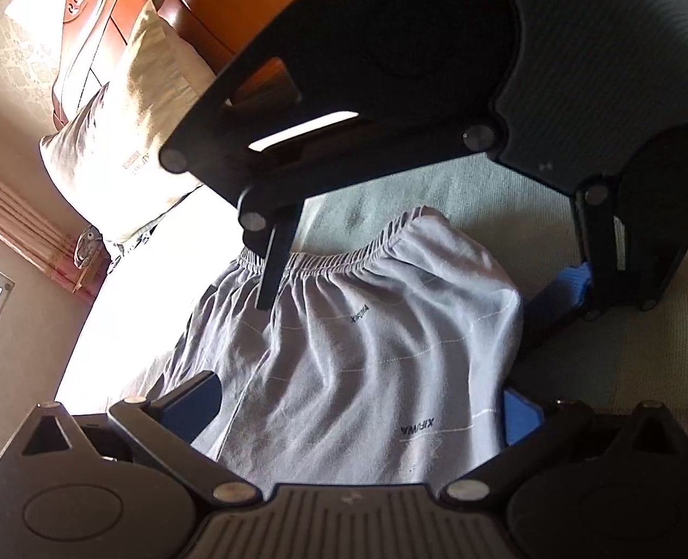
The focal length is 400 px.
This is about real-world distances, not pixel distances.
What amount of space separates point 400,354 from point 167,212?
872 mm

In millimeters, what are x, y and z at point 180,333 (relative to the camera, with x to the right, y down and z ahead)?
(-191, 63, 434)

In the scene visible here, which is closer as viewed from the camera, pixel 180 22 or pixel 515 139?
pixel 515 139

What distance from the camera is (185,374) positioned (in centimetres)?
36.7

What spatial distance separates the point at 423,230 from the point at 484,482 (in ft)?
0.48

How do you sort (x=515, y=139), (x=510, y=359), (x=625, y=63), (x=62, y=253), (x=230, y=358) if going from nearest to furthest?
1. (x=625, y=63)
2. (x=515, y=139)
3. (x=510, y=359)
4. (x=230, y=358)
5. (x=62, y=253)

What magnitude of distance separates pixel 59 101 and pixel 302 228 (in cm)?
146.6

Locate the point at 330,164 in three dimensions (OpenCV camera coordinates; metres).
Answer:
(-0.003, -0.030, 0.100)

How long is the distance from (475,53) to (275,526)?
9.7 centimetres

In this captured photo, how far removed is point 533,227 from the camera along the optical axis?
0.18m

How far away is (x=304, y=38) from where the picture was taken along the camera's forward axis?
77 mm

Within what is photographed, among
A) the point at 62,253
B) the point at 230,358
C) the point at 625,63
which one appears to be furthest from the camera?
the point at 62,253

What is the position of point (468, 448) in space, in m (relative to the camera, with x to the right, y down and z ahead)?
(0.051, 0.070, 0.148)

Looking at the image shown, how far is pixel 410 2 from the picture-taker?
67 millimetres

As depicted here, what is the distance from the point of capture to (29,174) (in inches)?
71.64

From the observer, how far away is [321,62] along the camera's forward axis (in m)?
0.08

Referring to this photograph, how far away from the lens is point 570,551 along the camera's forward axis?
0.04m

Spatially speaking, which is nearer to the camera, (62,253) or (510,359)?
(510,359)

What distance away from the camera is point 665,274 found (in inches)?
4.01

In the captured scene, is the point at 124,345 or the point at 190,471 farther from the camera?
the point at 124,345

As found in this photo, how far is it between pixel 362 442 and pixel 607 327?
126mm

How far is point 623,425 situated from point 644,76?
0.08m

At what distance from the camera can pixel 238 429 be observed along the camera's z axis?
0.25 metres
